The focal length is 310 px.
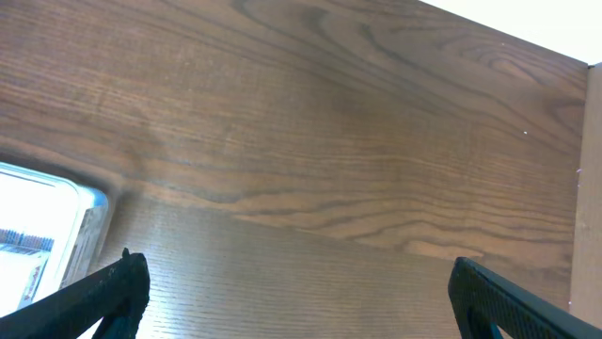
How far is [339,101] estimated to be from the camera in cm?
39.5

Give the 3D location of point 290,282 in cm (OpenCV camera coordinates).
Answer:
(-1.0, 13.5, 36.1)

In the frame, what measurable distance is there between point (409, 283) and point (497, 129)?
0.259m

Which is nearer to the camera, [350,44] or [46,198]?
[46,198]

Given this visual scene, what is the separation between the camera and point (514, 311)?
6.8cm

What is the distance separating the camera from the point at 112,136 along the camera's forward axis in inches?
13.19

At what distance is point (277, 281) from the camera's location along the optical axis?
0.358m

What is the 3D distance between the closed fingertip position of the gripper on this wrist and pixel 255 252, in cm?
27.4

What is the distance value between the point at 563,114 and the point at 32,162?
717 mm

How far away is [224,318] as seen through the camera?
0.343 meters

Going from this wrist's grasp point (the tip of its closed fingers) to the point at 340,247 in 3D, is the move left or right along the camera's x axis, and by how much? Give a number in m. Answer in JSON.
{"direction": "right", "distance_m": 0.052}

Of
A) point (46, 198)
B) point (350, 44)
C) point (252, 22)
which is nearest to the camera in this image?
point (46, 198)

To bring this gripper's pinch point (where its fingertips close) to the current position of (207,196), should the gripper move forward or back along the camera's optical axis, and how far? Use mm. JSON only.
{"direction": "forward", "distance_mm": 256}

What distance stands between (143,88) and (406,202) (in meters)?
0.353

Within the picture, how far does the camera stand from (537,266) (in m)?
0.438

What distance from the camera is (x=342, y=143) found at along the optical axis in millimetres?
391

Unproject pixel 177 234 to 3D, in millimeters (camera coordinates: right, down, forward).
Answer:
(-135, 74, 340)

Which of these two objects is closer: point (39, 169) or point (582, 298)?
point (39, 169)

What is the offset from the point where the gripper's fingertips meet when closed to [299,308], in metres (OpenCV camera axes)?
(0.002, 0.131, 0.266)

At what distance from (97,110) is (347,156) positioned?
294mm

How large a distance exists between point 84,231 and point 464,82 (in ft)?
1.659

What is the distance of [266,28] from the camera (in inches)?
15.07

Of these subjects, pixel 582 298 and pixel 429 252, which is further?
pixel 582 298

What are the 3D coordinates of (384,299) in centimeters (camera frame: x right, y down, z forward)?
(10.9, 16.6, 38.4)

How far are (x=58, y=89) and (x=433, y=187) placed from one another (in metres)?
0.464

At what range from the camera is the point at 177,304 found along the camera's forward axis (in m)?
0.334

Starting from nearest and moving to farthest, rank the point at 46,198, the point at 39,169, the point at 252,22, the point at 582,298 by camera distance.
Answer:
1. the point at 46,198
2. the point at 39,169
3. the point at 252,22
4. the point at 582,298
